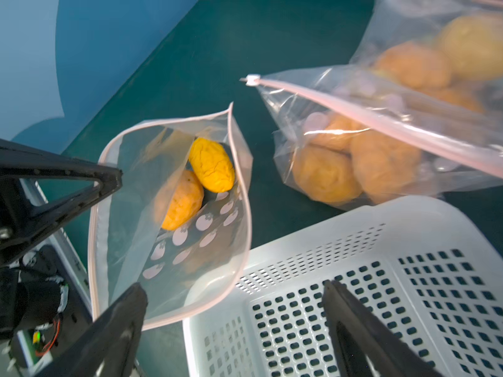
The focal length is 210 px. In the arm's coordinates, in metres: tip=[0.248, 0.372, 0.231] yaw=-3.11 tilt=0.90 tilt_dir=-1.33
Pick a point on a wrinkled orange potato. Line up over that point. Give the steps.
Wrinkled orange potato: pixel (323, 174)
Going straight down, the gripper lands at: (269, 286)
Error right in the image ≈ 0.075 m
Error up in the image ≈ 0.117 m
Image right, in the arm's axes = (cos(yaw), sin(yaw)) = (cos(-3.11), sin(-3.11)) = (-1.000, -0.032)
Image up, in the arm's axes = (-sin(yaw), cos(yaw)) = (0.032, -1.000)
Move = error right * image right + error up * image up = 0.075 * (-1.000, -0.032) + 0.117 * (0.032, -1.000) = (-0.071, -0.119) m
New position = tip + move = (0.248, 0.372) + (-0.071, -0.119) = (0.177, 0.253) m
Distance to move = sqrt((-0.071)^2 + (-0.119)^2) = 0.139 m
Lined up before the move (within 0.02 m)? 0.139 >= 0.02, so no
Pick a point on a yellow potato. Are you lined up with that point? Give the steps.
Yellow potato: pixel (208, 157)
Going straight down, the gripper lands at: (269, 286)
Error right in the image ≈ -0.067 m
Error up in the image ≈ 0.147 m
Image right, in the arm's axes = (cos(yaw), sin(yaw)) = (cos(-3.11), sin(-3.11)) = (-1.000, -0.032)
Image up, in the arm's axes = (-sin(yaw), cos(yaw)) = (0.032, -1.000)
Move = error right * image right + error up * image up = -0.067 * (-1.000, -0.032) + 0.147 * (0.032, -1.000) = (0.072, -0.145) m
New position = tip + move = (0.248, 0.372) + (0.072, -0.145) = (0.320, 0.227) m
Distance to move = sqrt(0.072^2 + (-0.145)^2) = 0.162 m
Lined up (within 0.02 m)? 0.162 >= 0.02, so no
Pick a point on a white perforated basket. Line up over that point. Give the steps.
White perforated basket: pixel (411, 257)
Going straight down, the gripper lands at: (269, 286)
Error right in the image ≈ 0.159 m
Error up in the image ≈ 0.030 m
Image right, in the arm's axes = (cos(yaw), sin(yaw)) = (cos(-3.11), sin(-3.11)) = (-1.000, -0.032)
Image up, in the arm's axes = (-sin(yaw), cos(yaw)) = (0.032, -1.000)
Move = error right * image right + error up * image up = 0.159 * (-1.000, -0.032) + 0.030 * (0.032, -1.000) = (-0.158, -0.035) m
New position = tip + move = (0.248, 0.372) + (-0.158, -0.035) = (0.090, 0.337) m
Distance to move = sqrt((-0.158)^2 + (-0.035)^2) = 0.162 m
Lined up before the move (within 0.02 m)? 0.162 >= 0.02, so no
